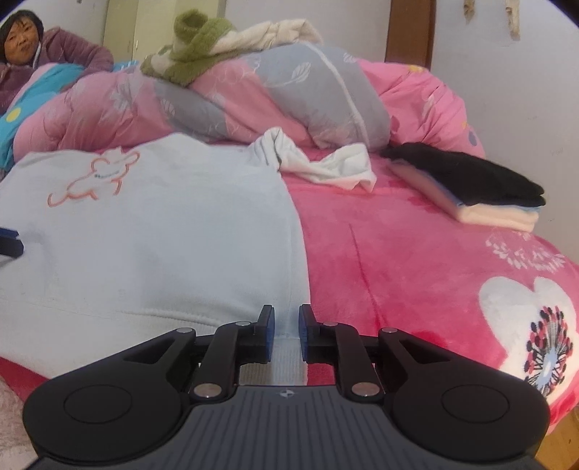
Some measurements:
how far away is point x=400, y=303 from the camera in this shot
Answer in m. 0.189 meters
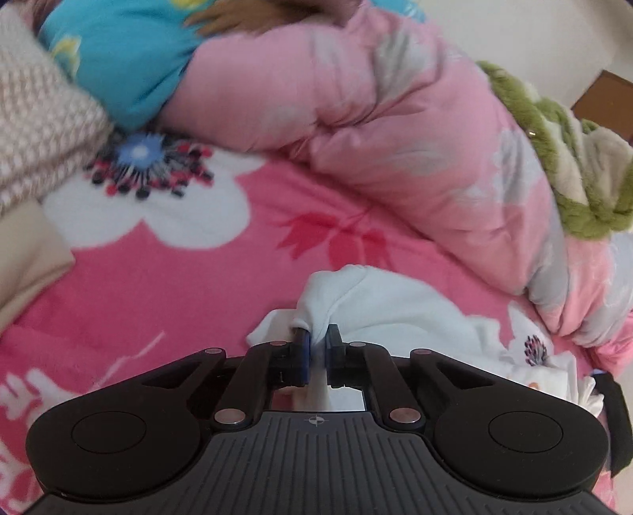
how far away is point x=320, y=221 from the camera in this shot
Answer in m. 0.267 meters
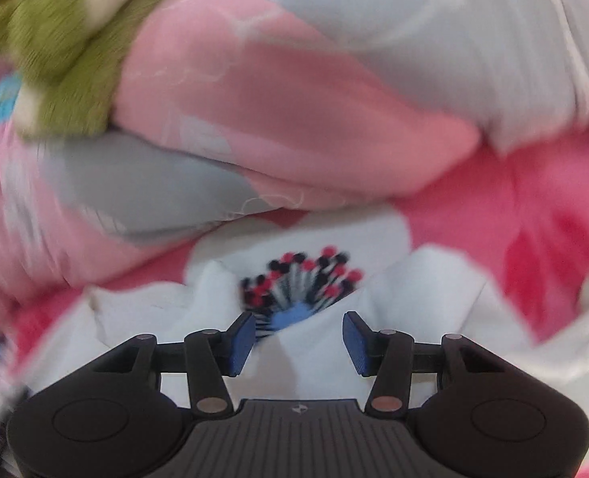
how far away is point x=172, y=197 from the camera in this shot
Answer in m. 0.208 meters
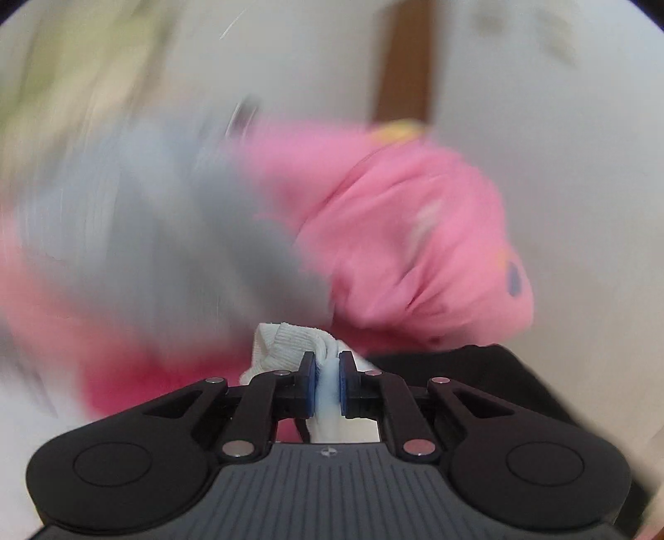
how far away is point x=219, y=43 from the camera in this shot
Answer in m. 1.597 meters
